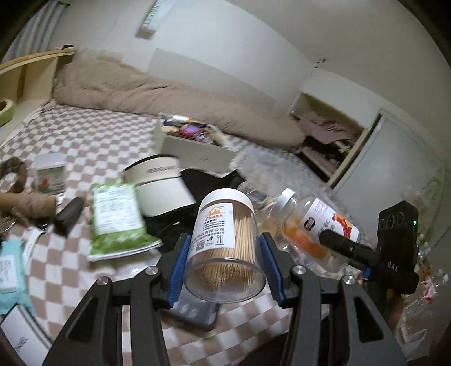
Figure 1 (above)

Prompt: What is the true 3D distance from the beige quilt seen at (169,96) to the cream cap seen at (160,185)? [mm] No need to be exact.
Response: 746 mm

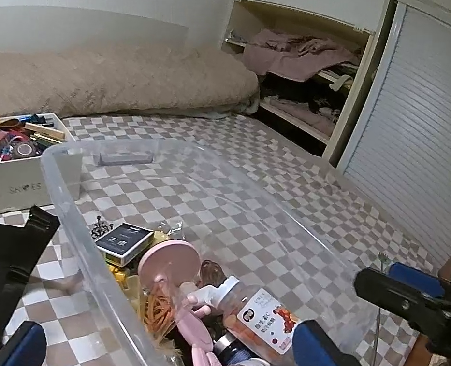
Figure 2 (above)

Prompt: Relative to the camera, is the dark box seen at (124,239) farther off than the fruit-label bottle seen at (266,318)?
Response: yes

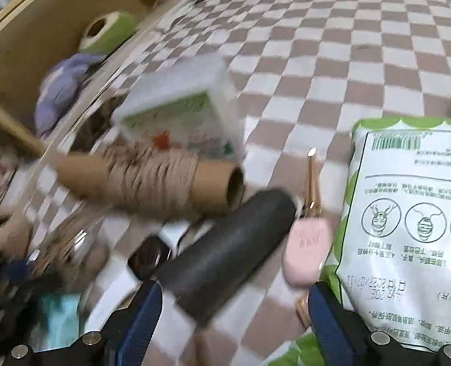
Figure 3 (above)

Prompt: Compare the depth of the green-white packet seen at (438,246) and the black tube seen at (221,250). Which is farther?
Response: the black tube

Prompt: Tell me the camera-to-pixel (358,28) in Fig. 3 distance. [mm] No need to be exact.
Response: Pixel (358,28) in Fig. 3 sits about 293 mm away.

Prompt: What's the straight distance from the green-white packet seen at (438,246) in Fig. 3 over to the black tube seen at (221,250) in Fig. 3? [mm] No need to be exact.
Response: Just about 127 mm.

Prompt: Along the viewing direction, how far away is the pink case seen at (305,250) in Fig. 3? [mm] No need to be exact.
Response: 165 mm, roughly.

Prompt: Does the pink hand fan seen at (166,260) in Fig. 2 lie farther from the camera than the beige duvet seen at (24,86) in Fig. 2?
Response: no

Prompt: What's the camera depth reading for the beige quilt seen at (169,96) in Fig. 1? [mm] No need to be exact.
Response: 871 mm, roughly.

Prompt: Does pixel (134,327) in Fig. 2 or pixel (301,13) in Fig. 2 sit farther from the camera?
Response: I'd go with pixel (301,13) in Fig. 2.

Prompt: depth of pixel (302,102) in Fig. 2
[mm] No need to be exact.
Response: Somewhere near 1408 mm.

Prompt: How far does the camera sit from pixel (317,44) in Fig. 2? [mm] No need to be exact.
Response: Close to 1214 mm.

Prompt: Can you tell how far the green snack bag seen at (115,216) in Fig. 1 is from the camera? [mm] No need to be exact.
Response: The camera is 278 mm from the green snack bag seen at (115,216) in Fig. 1.

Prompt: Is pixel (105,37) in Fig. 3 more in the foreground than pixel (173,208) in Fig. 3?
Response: no

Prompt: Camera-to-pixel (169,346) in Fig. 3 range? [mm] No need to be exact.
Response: Its depth is about 173 mm.

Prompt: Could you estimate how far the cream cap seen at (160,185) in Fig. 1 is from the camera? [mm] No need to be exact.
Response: Roughly 401 mm.

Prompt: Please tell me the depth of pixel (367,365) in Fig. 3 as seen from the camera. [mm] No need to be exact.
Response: Close to 55 mm.

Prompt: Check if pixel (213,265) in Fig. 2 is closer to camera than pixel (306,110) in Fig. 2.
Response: yes

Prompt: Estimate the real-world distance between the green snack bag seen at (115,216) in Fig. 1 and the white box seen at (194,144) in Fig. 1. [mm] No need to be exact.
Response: Somewhere around 389 mm.

